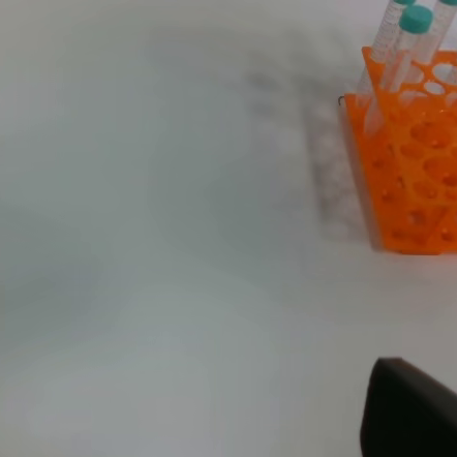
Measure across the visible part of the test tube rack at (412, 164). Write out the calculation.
Physical size: about 14.4 cm
Edges: (406, 79), (406, 253)
Size in pixels = 253 - 79 = 174 px
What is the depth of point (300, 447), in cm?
39.0
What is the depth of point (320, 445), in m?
0.390
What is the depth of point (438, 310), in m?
0.458
